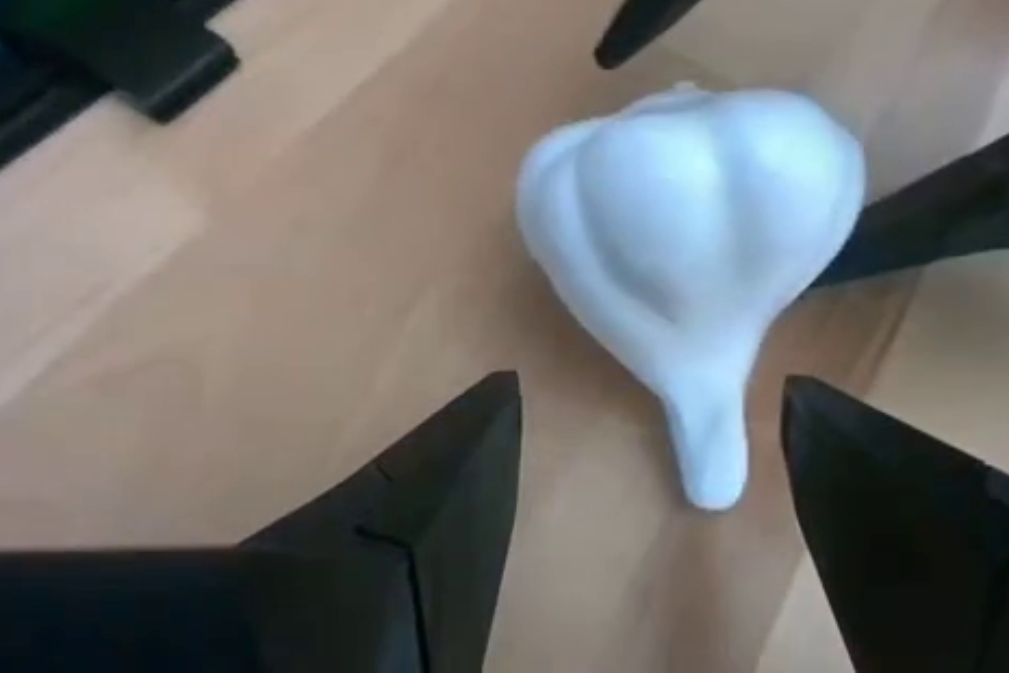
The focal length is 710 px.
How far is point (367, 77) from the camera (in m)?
0.174
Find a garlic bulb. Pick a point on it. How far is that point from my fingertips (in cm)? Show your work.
Where the fingertips would meet: at (657, 405), depth ≈ 10.9 cm
Garlic bulb: at (688, 196), depth ≈ 10.4 cm
Ahead = object depth - fingertip depth = 10.4 - 10.9 = -0.5 cm
Right of the fingertips ≈ 0.4 cm
Down from the fingertips ≈ -3.1 cm
Total distance = √(ahead² + right² + down²) = √((-0.5)² + 0.4² + (-3.1)²) = 3.2 cm
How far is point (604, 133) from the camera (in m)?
0.109
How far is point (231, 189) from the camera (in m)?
0.155
